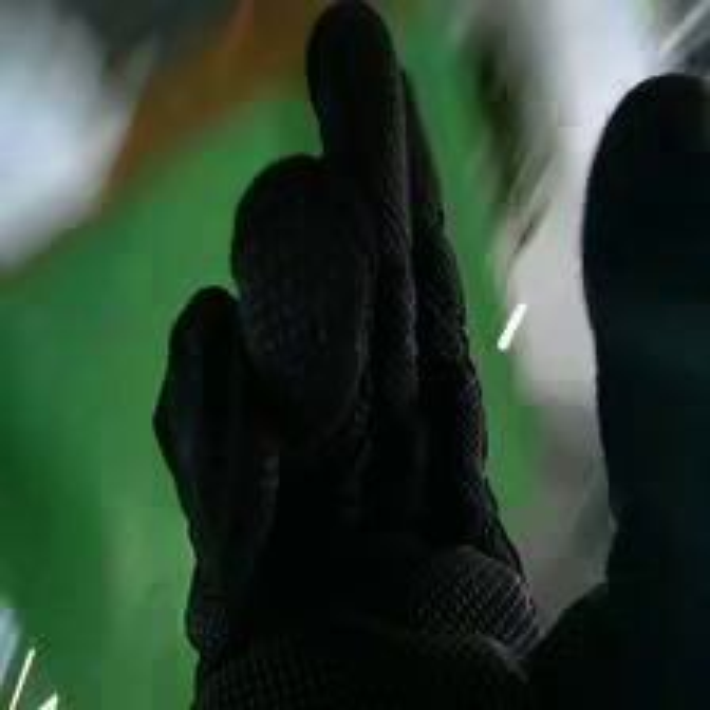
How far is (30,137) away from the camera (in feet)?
0.785

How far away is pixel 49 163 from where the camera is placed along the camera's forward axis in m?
0.264

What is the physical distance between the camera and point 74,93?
23.5 cm

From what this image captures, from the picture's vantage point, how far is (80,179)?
294 millimetres

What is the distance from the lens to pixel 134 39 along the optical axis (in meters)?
0.234

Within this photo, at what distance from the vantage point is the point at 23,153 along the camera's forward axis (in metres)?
0.245
